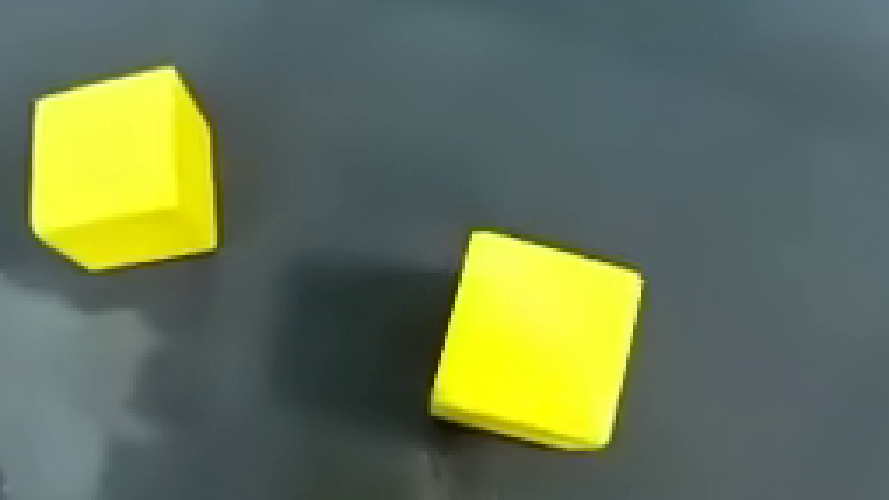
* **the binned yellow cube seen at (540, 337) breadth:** 30 millimeters
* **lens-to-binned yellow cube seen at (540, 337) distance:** 120 millimeters
